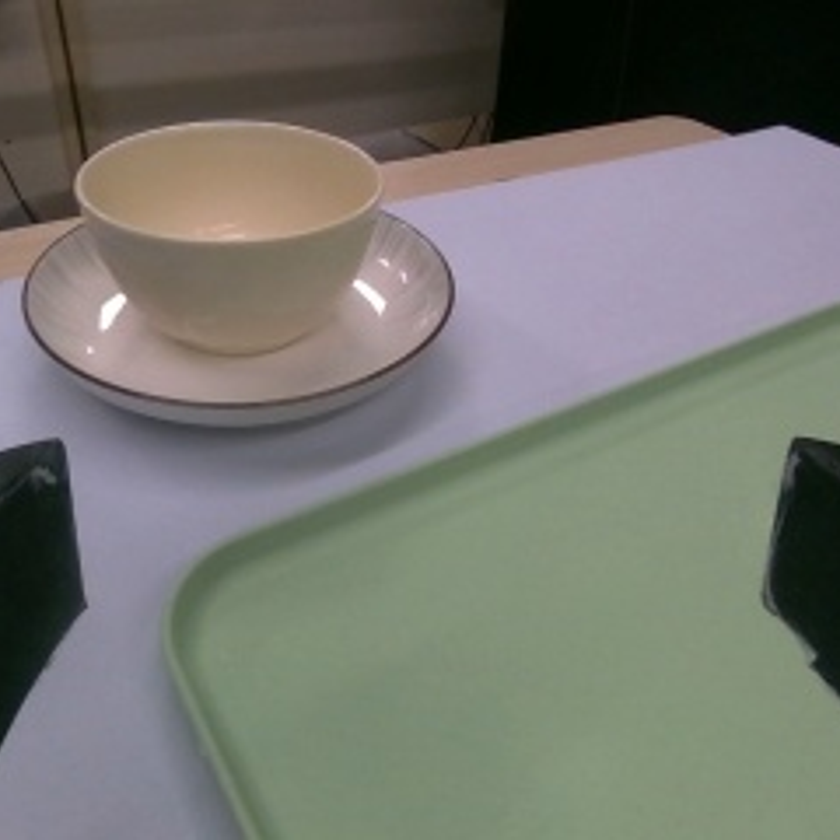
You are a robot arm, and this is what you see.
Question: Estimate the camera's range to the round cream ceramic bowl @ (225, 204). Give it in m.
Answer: 0.357 metres

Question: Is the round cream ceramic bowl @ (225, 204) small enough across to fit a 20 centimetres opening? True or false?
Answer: true

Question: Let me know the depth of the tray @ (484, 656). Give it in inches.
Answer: 8.8 inches

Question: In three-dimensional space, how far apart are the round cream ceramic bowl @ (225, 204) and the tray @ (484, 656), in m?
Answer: 0.238 metres

